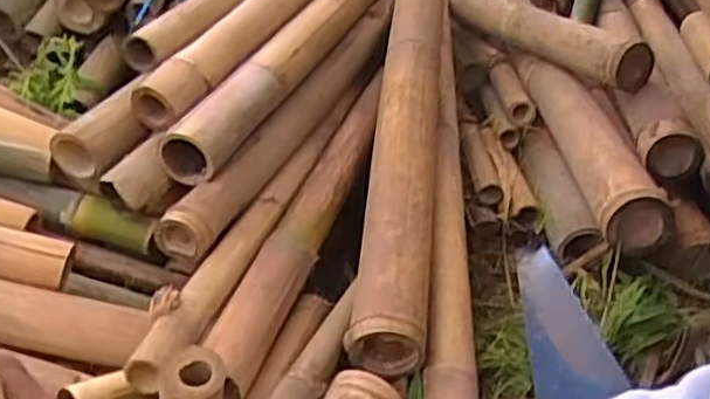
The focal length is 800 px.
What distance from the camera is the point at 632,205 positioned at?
97.2 centimetres

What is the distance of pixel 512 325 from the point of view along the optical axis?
0.989 metres

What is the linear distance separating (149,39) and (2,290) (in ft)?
1.261

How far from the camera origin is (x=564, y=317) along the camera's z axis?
98.1 centimetres

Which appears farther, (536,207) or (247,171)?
(536,207)

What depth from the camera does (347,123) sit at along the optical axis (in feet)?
3.798

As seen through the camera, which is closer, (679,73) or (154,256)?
(154,256)

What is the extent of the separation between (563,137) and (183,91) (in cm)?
55.5

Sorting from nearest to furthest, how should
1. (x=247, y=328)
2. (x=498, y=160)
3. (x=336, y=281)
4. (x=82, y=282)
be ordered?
(x=247, y=328) < (x=82, y=282) < (x=336, y=281) < (x=498, y=160)

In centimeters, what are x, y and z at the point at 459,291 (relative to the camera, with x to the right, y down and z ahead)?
(12.5, 11.0, 94.9)

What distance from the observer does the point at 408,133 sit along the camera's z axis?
1.059 m

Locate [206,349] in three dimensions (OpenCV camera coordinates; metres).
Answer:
(-0.138, 0.140, 0.769)

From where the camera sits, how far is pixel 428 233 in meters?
0.956

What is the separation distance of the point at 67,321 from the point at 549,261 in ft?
2.007

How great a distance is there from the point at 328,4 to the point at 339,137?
25.6 cm

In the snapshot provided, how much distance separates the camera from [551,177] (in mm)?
1180

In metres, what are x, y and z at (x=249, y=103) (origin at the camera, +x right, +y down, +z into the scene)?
(-0.132, -0.121, 1.024)

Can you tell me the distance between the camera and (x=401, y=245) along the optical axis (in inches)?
36.30

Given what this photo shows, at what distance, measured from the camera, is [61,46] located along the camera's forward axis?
1.090m

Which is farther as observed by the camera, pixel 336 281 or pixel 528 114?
pixel 528 114

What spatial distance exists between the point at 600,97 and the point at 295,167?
520mm

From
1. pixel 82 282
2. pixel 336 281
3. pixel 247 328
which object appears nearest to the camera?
pixel 247 328

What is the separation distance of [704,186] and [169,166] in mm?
695
